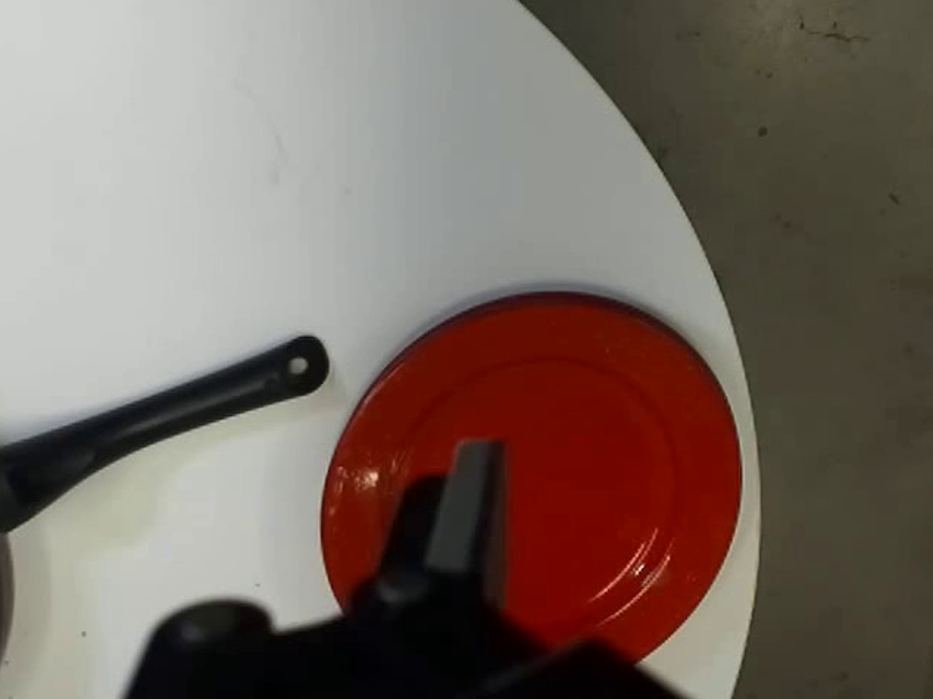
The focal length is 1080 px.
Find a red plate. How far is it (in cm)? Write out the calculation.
Position in the image: (608, 449)
Endpoints: (344, 426), (739, 500)
Apparent size = sqrt((739 - 344)^2 + (500 - 426)^2) = 402 px
Physical size ≈ 21.6 cm
Depth = focal length * physical size / apparent size = 1080 * 21.6 / 402 = 58.0 cm
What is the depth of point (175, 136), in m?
0.556
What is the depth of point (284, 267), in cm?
58.7
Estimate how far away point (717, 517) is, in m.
0.583
